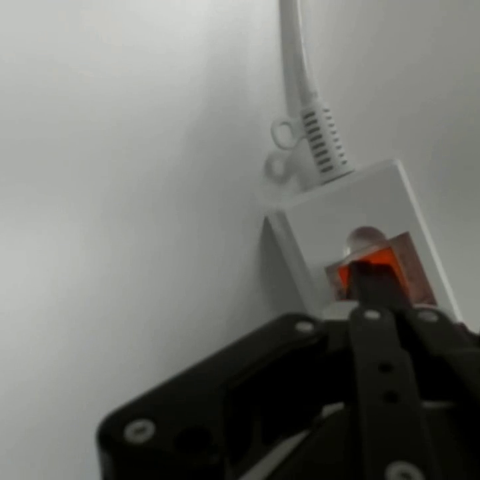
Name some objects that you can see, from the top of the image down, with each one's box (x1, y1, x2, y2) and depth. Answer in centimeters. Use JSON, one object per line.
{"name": "white cable", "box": [271, 0, 355, 184], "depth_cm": 19.4}
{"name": "white power strip", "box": [268, 160, 461, 321], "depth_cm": 17.4}

